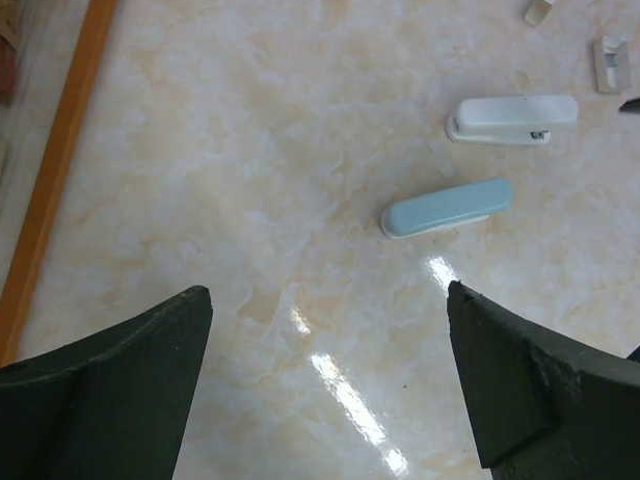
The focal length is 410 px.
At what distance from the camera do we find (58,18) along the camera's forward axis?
1.213 ft

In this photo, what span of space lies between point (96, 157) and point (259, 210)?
150 mm

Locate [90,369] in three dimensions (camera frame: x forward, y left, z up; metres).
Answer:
(0.077, 0.044, -0.025)

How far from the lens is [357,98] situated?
392 mm

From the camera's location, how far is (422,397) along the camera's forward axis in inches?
13.86

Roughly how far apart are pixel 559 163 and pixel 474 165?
0.092 meters

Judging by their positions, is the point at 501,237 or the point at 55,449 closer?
the point at 55,449

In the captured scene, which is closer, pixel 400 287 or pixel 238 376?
pixel 238 376

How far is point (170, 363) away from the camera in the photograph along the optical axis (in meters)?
0.113

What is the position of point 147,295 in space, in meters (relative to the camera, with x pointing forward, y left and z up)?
(0.341, 0.146, -0.047)

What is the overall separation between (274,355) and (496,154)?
0.286m

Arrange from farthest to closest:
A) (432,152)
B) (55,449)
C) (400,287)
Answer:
1. (432,152)
2. (400,287)
3. (55,449)

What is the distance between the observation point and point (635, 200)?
40.7 centimetres

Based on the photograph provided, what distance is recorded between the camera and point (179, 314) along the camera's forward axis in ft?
0.392

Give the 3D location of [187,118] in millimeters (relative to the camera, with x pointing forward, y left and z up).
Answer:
(370, 121, 110)

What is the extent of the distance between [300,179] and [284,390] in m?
0.185

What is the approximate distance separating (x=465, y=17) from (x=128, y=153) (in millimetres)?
363

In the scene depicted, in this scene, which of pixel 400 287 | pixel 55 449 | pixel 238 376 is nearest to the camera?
pixel 55 449

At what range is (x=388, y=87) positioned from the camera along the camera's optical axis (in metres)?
0.397

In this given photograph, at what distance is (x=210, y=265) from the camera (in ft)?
1.152

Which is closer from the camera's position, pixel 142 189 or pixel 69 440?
pixel 69 440

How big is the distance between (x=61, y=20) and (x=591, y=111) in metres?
0.526

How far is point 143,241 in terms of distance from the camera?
13.71 inches
